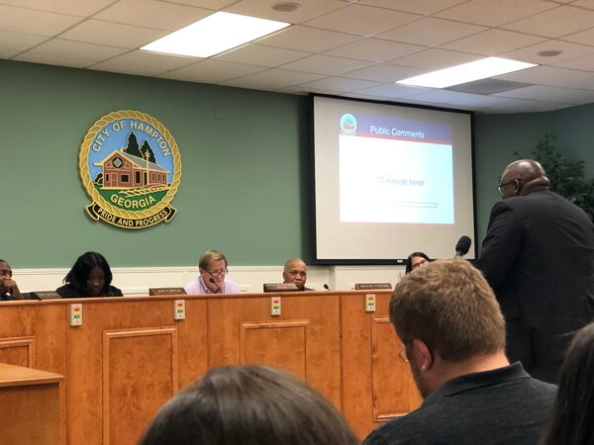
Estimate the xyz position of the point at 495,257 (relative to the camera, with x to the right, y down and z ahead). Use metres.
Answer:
(0.76, 0.13, 3.31)

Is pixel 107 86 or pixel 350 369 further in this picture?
pixel 107 86

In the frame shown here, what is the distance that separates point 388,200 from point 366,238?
0.49 metres

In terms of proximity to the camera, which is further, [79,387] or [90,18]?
[90,18]

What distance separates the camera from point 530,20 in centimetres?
604

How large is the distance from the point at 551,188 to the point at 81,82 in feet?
16.4

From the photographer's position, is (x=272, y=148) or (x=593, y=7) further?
(x=272, y=148)

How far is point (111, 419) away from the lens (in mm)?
4605

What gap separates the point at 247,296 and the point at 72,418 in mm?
1271

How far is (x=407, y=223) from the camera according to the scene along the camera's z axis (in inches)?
354

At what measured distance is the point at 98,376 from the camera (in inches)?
182

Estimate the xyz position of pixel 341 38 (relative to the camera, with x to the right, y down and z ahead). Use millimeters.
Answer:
(330, -1384, 6461)

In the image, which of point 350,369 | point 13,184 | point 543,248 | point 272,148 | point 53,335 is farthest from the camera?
point 272,148

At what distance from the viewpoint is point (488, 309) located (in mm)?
1801

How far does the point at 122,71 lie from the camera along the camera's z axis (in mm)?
7508

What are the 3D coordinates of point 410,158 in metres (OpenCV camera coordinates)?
(1.19, -0.67, 9.05)

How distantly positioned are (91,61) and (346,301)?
313cm

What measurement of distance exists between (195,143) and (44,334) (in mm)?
3753

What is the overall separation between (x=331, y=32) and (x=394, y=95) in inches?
96.9

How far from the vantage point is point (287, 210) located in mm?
8469

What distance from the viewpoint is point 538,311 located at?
3275 millimetres

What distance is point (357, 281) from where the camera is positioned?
8.65 m

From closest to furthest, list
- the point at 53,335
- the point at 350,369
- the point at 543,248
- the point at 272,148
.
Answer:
1. the point at 543,248
2. the point at 53,335
3. the point at 350,369
4. the point at 272,148
